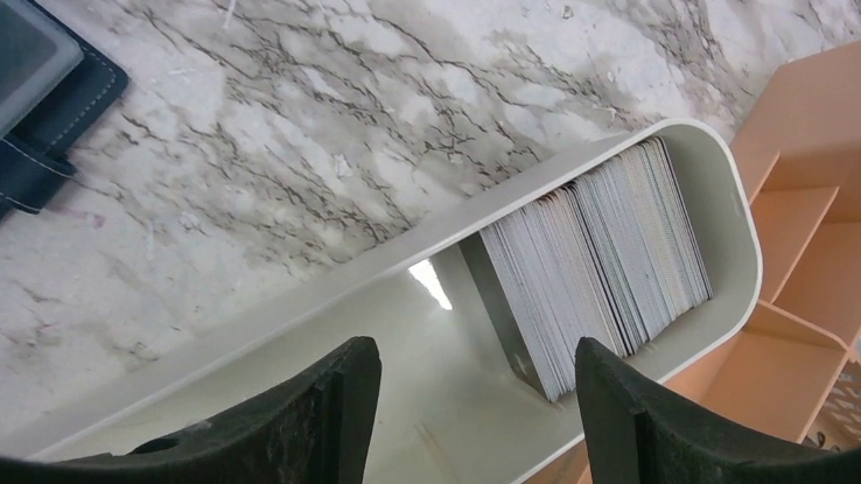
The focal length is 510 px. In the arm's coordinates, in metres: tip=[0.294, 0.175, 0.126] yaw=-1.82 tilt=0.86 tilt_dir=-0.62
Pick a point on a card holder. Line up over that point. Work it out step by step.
Card holder: pixel (34, 168)
Spot straight below the gripper: (398, 304)
Error right in the image ~ -0.134 m
Error up in the image ~ 0.060 m
Image right, in the arm's axes = (cos(yaw), sin(yaw)) = (cos(-1.82), sin(-1.82)) = (-0.247, -0.969)
Image up, in the arm's axes = (-sin(yaw), cos(yaw)) = (0.969, -0.247)
Move = error right * image right + error up * image up = -0.134 * (-0.247, -0.969) + 0.060 * (0.969, -0.247) = (0.091, 0.115) m
New position = tip + move = (0.294, 0.175) + (0.091, 0.115) = (0.385, 0.290) m
Distance to move = sqrt(0.091**2 + 0.115**2) = 0.147 m
Lined up before the move (within 0.02 m)? 0.147 >= 0.02, so no
